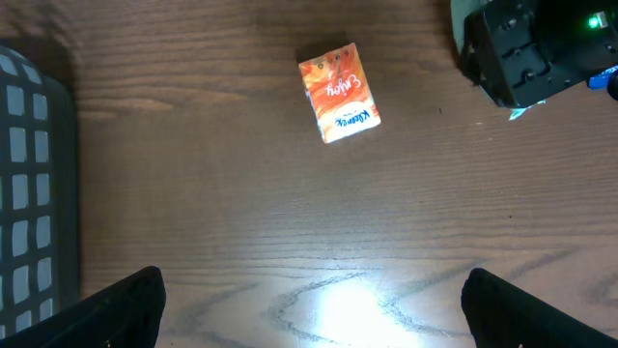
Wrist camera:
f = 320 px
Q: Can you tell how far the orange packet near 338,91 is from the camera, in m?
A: That's 0.271 m.
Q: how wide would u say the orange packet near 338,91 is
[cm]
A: Best guess: 5.0 cm.
